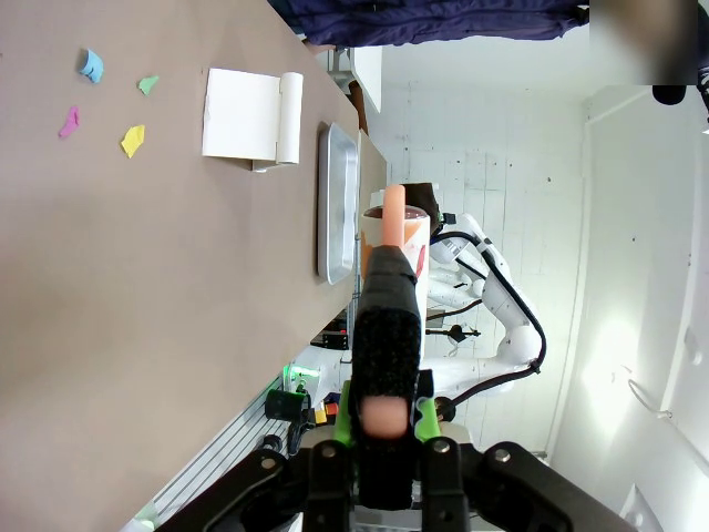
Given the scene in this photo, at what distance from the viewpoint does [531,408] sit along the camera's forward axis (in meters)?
3.920

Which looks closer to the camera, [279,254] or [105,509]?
[105,509]

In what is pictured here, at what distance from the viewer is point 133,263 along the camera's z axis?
0.310m

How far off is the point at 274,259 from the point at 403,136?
3.594m

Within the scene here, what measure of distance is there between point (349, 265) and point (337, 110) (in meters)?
0.420

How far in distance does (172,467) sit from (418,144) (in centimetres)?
391.4

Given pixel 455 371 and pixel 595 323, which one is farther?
pixel 595 323

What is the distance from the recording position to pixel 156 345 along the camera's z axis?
0.347 metres

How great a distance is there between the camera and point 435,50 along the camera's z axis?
306.5 cm

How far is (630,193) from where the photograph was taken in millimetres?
2589

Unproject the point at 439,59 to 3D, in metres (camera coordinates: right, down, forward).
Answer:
(0.758, -1.916, 3.225)

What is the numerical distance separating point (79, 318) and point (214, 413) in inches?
9.90

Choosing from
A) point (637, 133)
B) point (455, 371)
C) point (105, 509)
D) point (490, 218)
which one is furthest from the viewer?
point (490, 218)

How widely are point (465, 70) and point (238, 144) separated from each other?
359.8 centimetres

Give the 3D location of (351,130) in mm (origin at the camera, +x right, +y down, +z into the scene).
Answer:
(-10, -408, 1110)

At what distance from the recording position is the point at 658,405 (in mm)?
1935

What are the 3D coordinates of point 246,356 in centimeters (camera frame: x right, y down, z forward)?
(-15.2, 11.8, 54.2)

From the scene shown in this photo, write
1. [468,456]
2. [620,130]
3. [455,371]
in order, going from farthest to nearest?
1. [620,130]
2. [455,371]
3. [468,456]

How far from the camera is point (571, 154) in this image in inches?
138.61

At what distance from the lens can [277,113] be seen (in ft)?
1.420

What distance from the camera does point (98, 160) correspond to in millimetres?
256

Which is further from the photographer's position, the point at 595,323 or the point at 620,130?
the point at 595,323

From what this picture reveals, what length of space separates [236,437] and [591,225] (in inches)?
146.58
